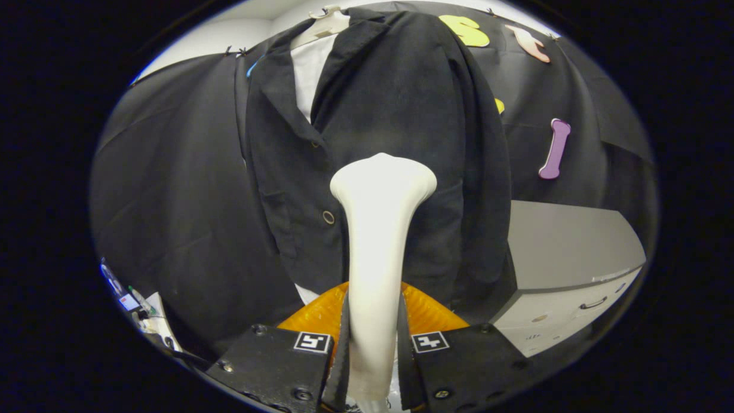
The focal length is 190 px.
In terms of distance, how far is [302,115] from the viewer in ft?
0.809

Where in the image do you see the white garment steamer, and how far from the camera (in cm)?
(380, 239), 12.2 cm

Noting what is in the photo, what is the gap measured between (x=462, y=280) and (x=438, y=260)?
0.100 m

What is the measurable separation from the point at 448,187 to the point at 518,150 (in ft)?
1.885

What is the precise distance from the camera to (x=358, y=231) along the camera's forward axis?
0.129 meters

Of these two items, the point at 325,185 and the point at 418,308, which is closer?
the point at 418,308

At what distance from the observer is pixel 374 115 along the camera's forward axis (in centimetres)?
21.1

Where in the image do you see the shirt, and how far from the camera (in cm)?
(310,73), 22.3 cm

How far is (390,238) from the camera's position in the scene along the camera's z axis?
0.124m

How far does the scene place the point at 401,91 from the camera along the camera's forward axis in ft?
0.624

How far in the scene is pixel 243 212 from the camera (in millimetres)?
880

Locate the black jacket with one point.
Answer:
(395, 109)

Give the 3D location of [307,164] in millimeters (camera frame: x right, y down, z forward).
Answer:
(-87, -70, 266)

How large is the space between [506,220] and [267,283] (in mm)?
1311

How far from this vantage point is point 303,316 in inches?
3.37

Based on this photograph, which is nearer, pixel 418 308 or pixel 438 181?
pixel 418 308

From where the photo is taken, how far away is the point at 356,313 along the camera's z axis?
100mm

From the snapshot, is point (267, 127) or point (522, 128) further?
point (522, 128)

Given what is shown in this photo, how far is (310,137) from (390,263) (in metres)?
0.213

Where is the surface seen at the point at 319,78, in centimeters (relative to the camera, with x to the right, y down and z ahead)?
(-6.9, -20.1, 20.0)

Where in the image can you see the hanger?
[324,22]

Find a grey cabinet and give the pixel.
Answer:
[561, 270]
